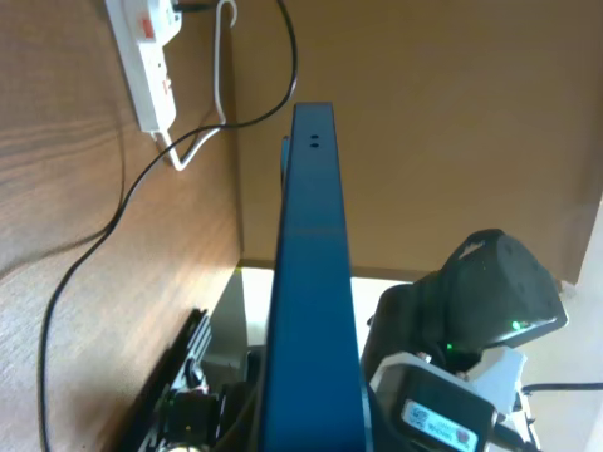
Query: distance from camera to the spot at [510, 358] (m)?
Result: 0.180 m
Query: How much farther away does the spot at [29, 204] sit than the spot at [454, 296] (m)?
Result: 0.069 m
Query: Estimate the distance between the camera and the spot at [447, 68]. I need it in m.
Result: 0.776 m
Query: how far the spot at [133, 343] from the spot at [447, 68]
I need it in m.
Result: 0.715 m
Query: Work out how far the spot at [602, 274] is from the camera's viewpoint. I need it in m.
Result: 2.317 m
Query: Ranking the spot at [509, 281] and the spot at [133, 343] by distance from the camera, which comes out farther?
Result: the spot at [133, 343]
